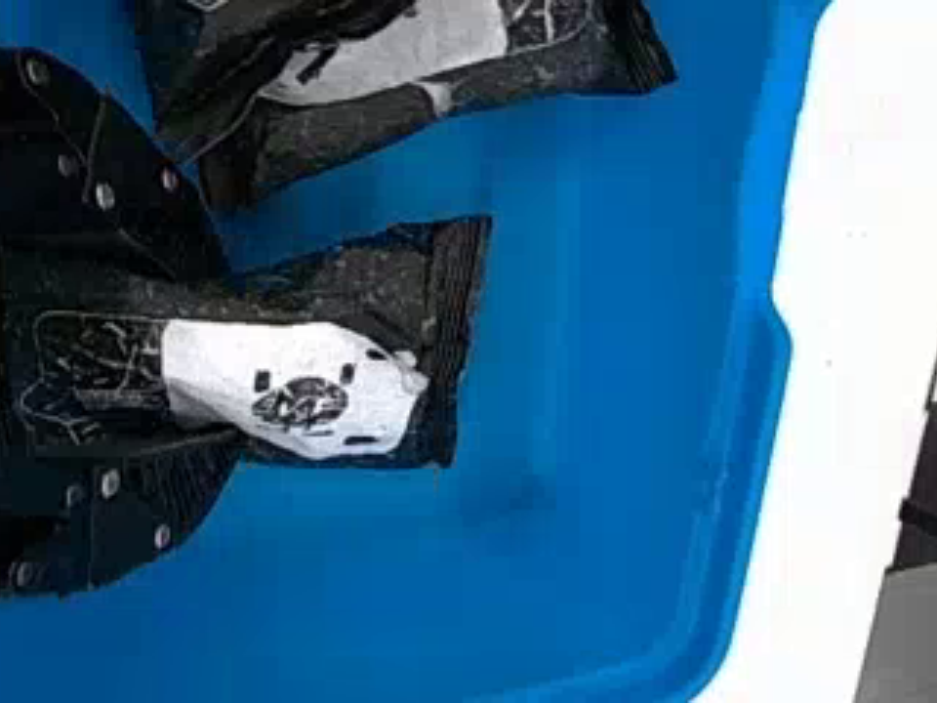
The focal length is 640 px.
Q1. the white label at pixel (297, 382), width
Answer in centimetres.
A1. It's about 3.0 centimetres across.

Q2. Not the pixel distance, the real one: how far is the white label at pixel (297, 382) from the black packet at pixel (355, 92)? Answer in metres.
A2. About 0.071 metres.

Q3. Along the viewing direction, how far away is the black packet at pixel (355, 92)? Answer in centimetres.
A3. Depth: 15.3 centimetres.

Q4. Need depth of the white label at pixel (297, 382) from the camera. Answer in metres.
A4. It's roughly 0.143 metres from the lens.

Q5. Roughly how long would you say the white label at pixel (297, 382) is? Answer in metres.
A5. 0.057 metres or so.

